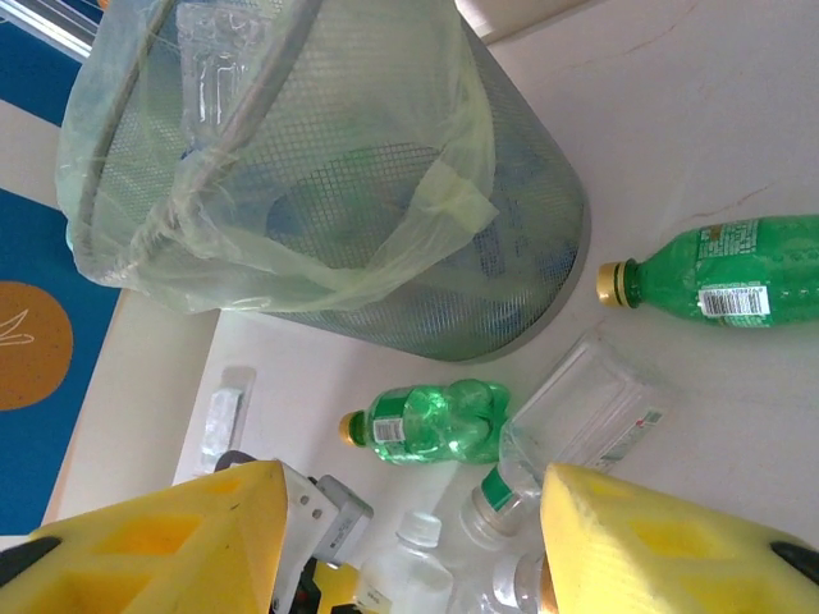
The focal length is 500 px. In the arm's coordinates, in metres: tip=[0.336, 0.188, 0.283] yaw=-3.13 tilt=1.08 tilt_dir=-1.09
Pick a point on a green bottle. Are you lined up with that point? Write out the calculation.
Green bottle: at (746, 274)
Going straight down, the gripper lands at: (724, 524)
Offset right in the picture ≈ 0.048 m
Offset up in the picture ≈ 0.116 m
Picture right, in the arm's axes = (cos(yaw), sin(yaw)) = (cos(-3.13), sin(-3.13)) = (-1.000, -0.012)
Picture up, in the arm's axes = (-sin(yaw), cos(yaw)) = (0.012, -1.000)
Move = offset right × picture right + offset up × picture up = 0.048 × (-1.000, -0.012) + 0.116 × (0.012, -1.000) = (-0.047, -0.117) m
New position = tip + move = (0.336, 0.188) + (-0.047, -0.117) = (0.289, 0.071) m
Distance to move = √((-0.047)² + (-0.117)²) = 0.126 m
Lined up (within 0.02 m)? 0.126 ≥ 0.02, so no
